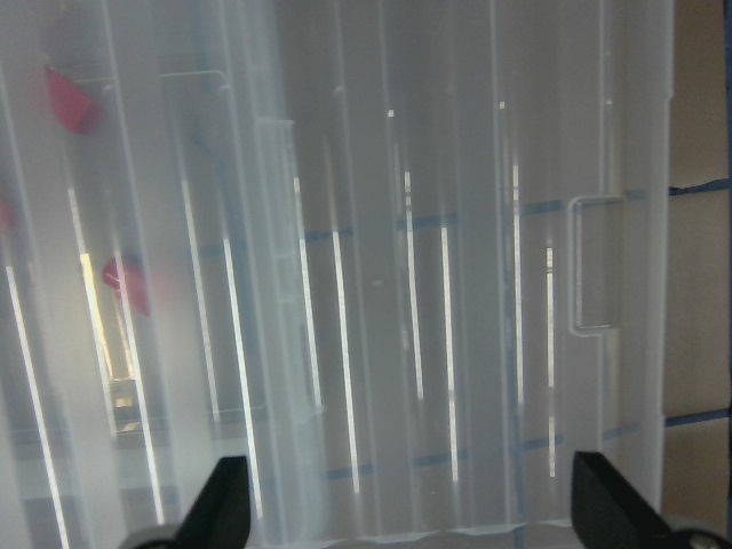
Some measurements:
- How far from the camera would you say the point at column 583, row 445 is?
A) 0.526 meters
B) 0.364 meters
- B
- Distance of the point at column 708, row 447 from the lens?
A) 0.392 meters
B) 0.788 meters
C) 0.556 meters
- C
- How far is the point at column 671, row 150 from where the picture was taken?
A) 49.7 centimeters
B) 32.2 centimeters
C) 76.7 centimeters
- A
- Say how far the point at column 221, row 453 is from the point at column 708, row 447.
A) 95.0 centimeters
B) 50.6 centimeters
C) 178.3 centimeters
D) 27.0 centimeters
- B
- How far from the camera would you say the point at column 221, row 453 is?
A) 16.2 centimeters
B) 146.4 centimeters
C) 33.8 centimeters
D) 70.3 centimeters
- C
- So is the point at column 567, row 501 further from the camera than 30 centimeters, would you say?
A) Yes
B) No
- A
